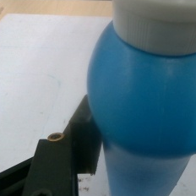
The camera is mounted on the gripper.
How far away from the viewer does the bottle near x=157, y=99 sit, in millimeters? 50 mm.
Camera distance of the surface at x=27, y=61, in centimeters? 35.8 cm.
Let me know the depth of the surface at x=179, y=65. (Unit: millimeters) 47 mm.
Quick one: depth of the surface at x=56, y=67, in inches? 13.4 in.
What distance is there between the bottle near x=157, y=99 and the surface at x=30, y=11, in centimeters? 55.0 cm.
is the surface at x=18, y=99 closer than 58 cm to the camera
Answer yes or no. Yes.
